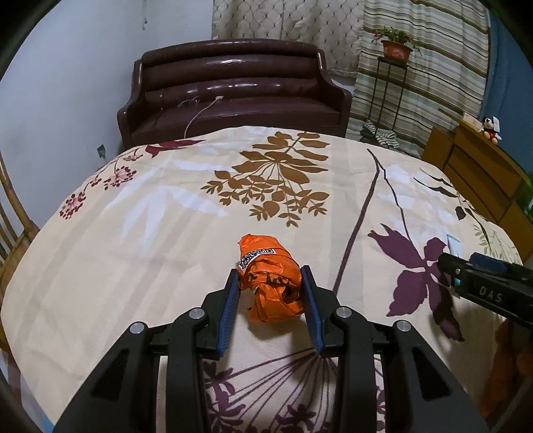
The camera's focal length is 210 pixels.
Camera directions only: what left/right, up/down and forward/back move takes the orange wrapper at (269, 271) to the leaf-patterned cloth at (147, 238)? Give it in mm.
left 112, up 10 and forward 63
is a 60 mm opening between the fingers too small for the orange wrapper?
No
